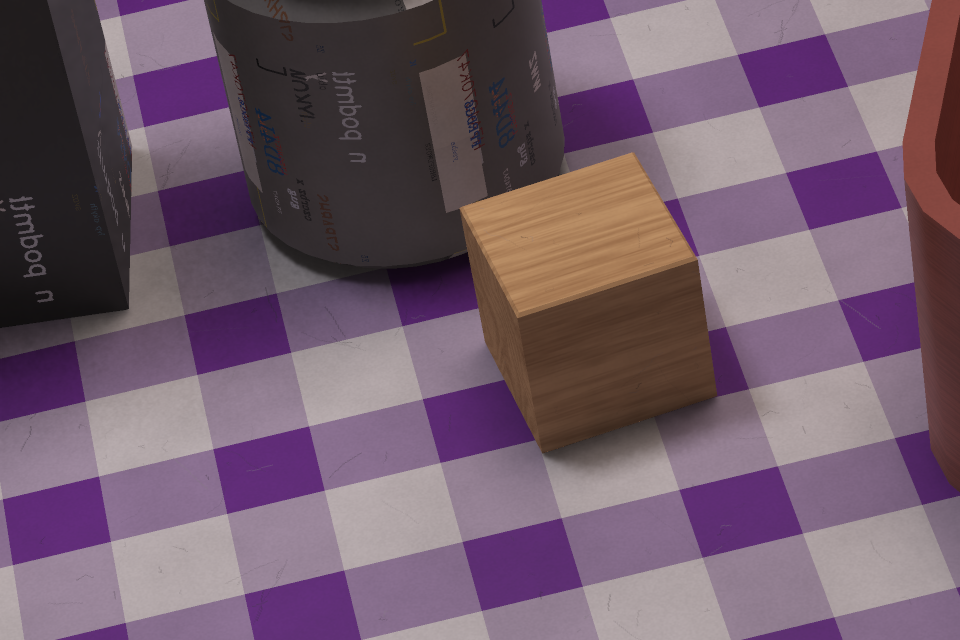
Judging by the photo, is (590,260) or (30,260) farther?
(30,260)

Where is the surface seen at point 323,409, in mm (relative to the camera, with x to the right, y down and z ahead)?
(-38, 22, 1003)

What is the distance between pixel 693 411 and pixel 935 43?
4.26 inches

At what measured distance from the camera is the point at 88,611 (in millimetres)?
961

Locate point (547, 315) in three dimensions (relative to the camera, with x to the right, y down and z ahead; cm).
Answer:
(1.6, -0.1, 95.3)

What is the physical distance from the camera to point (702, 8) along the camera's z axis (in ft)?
3.616

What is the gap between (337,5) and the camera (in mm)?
981

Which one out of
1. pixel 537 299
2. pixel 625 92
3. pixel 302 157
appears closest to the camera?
pixel 537 299

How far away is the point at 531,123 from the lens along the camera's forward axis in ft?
3.369

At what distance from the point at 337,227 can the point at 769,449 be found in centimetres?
13.0

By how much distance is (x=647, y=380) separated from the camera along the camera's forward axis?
97.5 centimetres

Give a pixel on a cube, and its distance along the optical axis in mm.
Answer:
[589,301], 954 mm

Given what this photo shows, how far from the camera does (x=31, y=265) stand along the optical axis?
1.030 metres

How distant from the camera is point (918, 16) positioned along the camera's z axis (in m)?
1.086

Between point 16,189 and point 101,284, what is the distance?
3.7cm

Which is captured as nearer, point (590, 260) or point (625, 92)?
point (590, 260)

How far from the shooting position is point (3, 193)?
1.014 m

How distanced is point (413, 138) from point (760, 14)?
0.134 m
